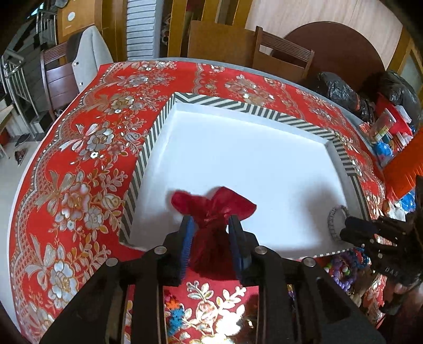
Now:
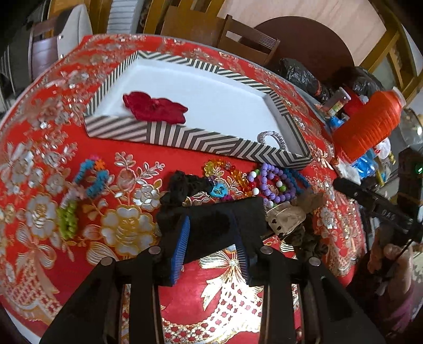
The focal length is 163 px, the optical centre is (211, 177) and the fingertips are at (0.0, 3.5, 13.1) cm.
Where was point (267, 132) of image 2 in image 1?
[336, 207]
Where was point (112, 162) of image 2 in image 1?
[185, 295]
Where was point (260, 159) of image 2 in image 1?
[334, 253]
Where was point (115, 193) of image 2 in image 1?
[197, 326]
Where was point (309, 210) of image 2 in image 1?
[364, 291]
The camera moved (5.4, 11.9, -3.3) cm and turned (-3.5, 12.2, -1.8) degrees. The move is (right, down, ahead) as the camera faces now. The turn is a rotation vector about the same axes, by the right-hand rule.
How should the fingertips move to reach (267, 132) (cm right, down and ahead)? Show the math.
Same point in image 1: (336, 207)
Lens distortion: too large to triangulate
Depth by eye ≈ 27.0 cm
Right of the camera ≈ 10.0 cm
Down from the camera ≈ -8.1 cm
Offset = (right, down, depth) - fingertips = (10.0, -8.1, 27.0) - (0.0, 3.5, 13.1) = (10.0, -11.6, 13.9) cm
Between the fingers? no
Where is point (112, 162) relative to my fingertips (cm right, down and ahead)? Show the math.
Same point in image 1: (185, 295)
Lens distortion: too large to triangulate
Depth by eye ≈ 15.4 cm
Right of the camera ≈ -10.9 cm
Down from the camera ≈ -1.7 cm
Offset = (right, down, depth) - fingertips = (-10.9, -1.7, 15.4) - (0.0, 3.5, 13.1) = (-10.9, -5.2, 2.3) cm
Between the fingers? no
